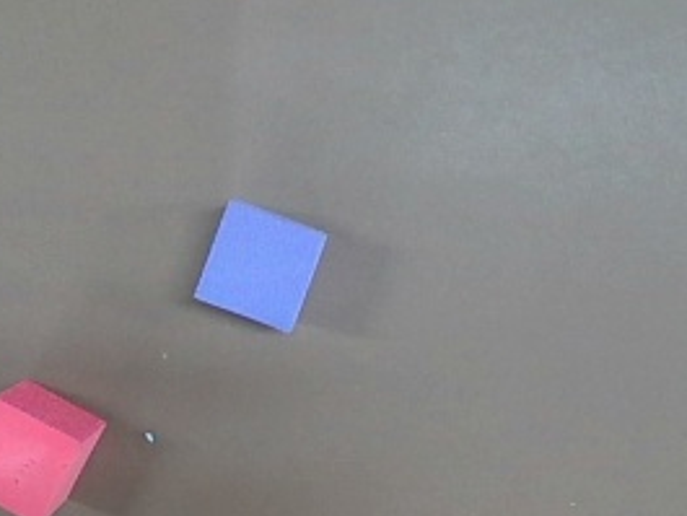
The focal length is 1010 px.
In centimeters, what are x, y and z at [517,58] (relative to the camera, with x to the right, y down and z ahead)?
(10.6, -12.0, 63.2)

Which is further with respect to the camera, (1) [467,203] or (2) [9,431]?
(1) [467,203]

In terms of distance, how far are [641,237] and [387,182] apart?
0.534 feet

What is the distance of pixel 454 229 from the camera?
638mm

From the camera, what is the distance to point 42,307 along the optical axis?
0.647 metres

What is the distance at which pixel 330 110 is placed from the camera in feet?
2.089

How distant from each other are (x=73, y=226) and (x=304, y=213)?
147 mm

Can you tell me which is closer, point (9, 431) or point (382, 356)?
point (9, 431)

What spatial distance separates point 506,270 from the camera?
2.096ft

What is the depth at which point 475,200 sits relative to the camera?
2.091 ft

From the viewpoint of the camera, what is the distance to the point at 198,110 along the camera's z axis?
63.8 cm

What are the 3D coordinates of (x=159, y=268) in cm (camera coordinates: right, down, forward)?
(-11.7, 0.8, 64.4)

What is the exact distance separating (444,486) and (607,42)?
0.965 ft

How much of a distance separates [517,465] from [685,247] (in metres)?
0.174

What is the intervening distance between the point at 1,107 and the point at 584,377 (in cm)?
40.5

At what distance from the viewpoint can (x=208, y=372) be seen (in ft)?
2.123

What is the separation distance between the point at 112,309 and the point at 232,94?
0.155 metres

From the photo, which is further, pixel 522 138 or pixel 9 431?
pixel 522 138

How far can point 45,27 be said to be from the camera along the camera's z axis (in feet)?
2.093

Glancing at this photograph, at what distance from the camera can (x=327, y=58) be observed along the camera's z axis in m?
0.635

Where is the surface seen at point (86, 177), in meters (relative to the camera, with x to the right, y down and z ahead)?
(-0.161, -0.049, 0.642)
